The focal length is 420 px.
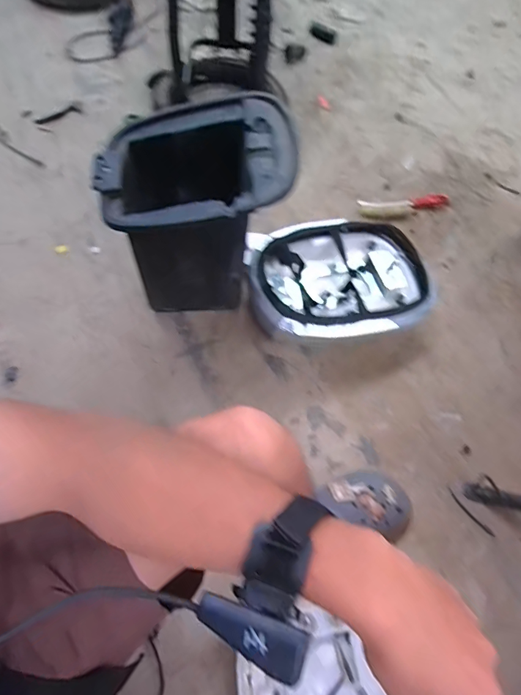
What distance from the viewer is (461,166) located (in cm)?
112.1

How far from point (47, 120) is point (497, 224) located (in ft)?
3.72

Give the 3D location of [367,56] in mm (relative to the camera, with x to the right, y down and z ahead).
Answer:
(335, -912, 1310)

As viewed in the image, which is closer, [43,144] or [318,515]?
[318,515]

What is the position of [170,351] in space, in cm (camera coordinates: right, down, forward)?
(-17.8, 0.8, 82.5)

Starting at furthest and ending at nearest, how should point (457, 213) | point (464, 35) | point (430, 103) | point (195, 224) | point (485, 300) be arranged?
point (464, 35)
point (430, 103)
point (457, 213)
point (485, 300)
point (195, 224)

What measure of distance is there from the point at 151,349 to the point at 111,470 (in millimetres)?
582

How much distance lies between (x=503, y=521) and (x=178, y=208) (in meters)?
0.75

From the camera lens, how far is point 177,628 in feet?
2.04

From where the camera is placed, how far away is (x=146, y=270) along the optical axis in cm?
72.3

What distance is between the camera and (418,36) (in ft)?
4.52

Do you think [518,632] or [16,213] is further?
[16,213]

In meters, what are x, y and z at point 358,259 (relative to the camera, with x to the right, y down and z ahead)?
(0.206, -0.184, 0.877)

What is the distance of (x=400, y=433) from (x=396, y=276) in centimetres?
31.2

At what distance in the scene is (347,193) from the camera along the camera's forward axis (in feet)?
3.42

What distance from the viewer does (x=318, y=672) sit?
23.96 inches

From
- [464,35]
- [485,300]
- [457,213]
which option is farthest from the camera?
[464,35]

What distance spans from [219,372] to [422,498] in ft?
1.43

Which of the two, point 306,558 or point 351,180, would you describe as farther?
point 351,180

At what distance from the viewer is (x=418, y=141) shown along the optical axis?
3.788 feet

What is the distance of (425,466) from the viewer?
30.18 inches

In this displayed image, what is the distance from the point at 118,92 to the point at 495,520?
1.39 metres

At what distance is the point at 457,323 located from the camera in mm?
899
